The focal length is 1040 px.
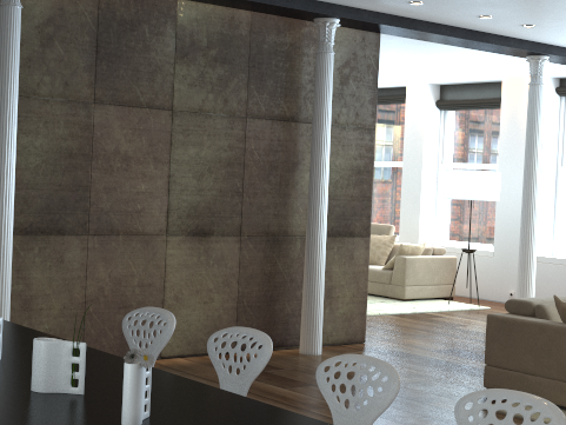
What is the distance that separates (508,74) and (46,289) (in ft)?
26.0

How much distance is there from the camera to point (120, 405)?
132 inches

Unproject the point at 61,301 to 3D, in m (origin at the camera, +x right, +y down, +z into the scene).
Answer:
(-1.66, 0.67, 7.78)

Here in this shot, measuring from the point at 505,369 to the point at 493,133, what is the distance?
299 inches

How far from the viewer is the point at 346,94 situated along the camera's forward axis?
375 inches

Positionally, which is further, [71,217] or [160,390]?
[71,217]

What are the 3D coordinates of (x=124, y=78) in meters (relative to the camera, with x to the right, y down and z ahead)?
(-1.23, -1.04, 8.02)

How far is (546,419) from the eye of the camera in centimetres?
689

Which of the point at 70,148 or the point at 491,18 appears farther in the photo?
the point at 491,18

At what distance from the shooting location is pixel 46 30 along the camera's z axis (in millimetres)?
7567

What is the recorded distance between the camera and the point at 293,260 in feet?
30.3

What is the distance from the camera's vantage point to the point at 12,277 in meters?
7.51

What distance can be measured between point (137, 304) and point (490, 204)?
7.70 meters

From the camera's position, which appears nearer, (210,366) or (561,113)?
(210,366)

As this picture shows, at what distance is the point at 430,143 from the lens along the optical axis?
15311 mm

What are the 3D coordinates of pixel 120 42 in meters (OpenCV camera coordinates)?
(-1.25, -1.31, 7.98)

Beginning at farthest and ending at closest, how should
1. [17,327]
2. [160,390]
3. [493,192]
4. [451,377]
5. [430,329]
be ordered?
[493,192] > [430,329] > [451,377] > [17,327] > [160,390]

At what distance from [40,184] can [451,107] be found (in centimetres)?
873

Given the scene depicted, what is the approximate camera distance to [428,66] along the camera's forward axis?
13.1m

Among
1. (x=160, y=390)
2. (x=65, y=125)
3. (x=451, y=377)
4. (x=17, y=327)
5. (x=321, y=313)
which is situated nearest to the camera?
(x=160, y=390)

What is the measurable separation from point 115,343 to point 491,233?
784 centimetres

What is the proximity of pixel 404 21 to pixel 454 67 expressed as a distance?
3.91 meters

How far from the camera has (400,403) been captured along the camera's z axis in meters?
7.23
